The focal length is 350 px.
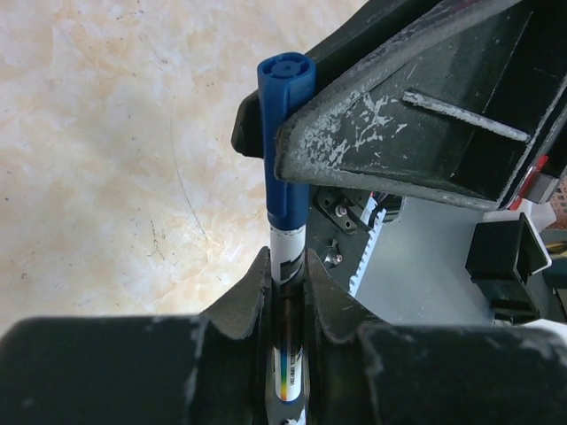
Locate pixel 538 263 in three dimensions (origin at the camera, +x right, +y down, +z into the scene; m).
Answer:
(0.469, 0.094, 0.642)

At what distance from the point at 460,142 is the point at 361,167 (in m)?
0.04

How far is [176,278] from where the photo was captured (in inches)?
10.87

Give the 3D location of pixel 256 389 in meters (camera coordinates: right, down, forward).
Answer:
(-0.007, 0.036, 0.071)

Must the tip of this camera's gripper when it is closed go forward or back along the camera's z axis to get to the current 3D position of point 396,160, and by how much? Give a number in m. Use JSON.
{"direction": "back", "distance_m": 0.059}

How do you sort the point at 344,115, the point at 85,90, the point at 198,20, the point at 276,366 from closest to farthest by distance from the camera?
the point at 344,115 < the point at 276,366 < the point at 85,90 < the point at 198,20

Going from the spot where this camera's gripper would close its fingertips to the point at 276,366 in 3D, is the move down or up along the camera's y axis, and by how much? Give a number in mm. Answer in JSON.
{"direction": "down", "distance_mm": 39}

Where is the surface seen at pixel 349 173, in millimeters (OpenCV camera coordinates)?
(15, -10, 82)

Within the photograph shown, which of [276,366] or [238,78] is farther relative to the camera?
[238,78]

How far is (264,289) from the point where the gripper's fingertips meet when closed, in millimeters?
51

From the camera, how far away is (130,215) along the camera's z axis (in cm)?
25.7

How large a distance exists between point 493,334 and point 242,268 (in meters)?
0.29

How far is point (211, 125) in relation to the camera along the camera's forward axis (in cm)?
30.8

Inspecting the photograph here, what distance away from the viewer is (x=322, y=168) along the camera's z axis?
7.7 centimetres

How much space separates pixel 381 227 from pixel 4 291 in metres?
0.38

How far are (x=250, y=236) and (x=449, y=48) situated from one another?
0.853 ft

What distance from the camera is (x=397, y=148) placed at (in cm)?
8.8

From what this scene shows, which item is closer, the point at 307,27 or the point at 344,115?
the point at 344,115

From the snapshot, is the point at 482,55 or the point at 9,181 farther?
the point at 9,181

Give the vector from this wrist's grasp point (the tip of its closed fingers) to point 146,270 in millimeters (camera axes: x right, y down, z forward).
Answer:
(-108, 24, 112)

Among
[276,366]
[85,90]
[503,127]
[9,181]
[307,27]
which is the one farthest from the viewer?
[307,27]

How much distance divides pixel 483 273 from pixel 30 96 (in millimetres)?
632

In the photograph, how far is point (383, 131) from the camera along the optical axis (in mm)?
83

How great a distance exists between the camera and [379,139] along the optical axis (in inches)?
3.30

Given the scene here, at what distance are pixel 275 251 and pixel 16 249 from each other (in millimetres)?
200

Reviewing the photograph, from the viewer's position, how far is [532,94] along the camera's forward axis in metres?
0.10

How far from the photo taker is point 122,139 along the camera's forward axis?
0.26m
